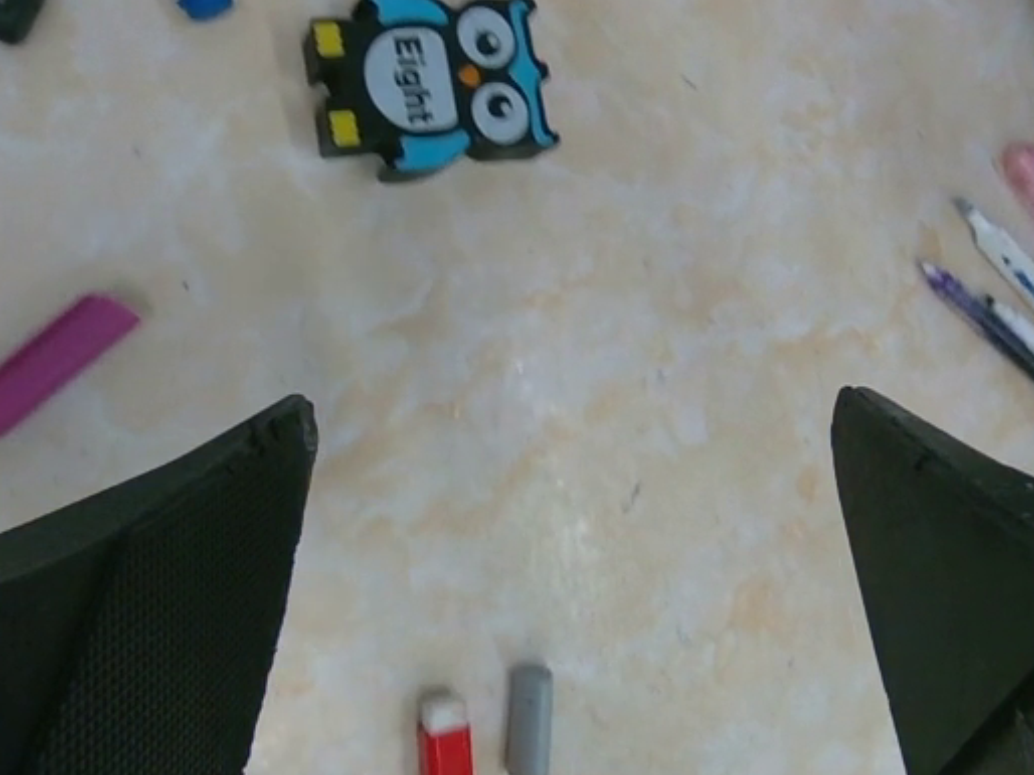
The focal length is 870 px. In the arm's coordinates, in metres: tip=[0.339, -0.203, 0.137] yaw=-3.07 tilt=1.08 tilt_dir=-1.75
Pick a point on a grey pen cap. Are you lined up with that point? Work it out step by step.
Grey pen cap: pixel (532, 679)
Where the gripper would land if lowered vertically: (405, 419)
Offset right in the image: about 0.041 m
Offset up in the image: about -0.077 m
Image right, in the arm's axes = (cos(yaw), sin(yaw)) = (cos(-3.07), sin(-3.07)) = (-0.997, -0.072)
Image up, in the arm's axes = (-sin(yaw), cos(yaw)) = (0.072, -0.997)
Move = offset right * image right + offset up * image up = 0.041 * (-0.997, -0.072) + (-0.077) * (0.072, -0.997) = (-0.046, 0.074) m
Goal = tip + move = (0.339, -0.203) + (-0.046, 0.074) = (0.293, -0.129) m
Distance to move = sqrt((-0.046)^2 + 0.074^2) = 0.087 m
Lined up (within 0.02 m)? 0.087 >= 0.02, so no
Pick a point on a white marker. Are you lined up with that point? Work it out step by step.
White marker: pixel (994, 242)
Where the gripper would land if lowered vertically: (405, 419)
Offset right in the image: about 0.242 m
Offset up in the image: about 0.076 m
Image right, in the arm's axes = (cos(yaw), sin(yaw)) = (cos(-3.07), sin(-3.07)) = (-0.997, -0.072)
Image up, in the arm's axes = (-sin(yaw), cos(yaw)) = (0.072, -0.997)
Move = offset right * image right + offset up * image up = 0.242 * (-0.997, -0.072) + 0.076 * (0.072, -0.997) = (-0.236, -0.093) m
Goal = tip + move = (0.339, -0.203) + (-0.236, -0.093) = (0.103, -0.296) m
Distance to move = sqrt((-0.236)^2 + (-0.093)^2) = 0.254 m
Lined up (within 0.02 m)? 0.254 >= 0.02, so no
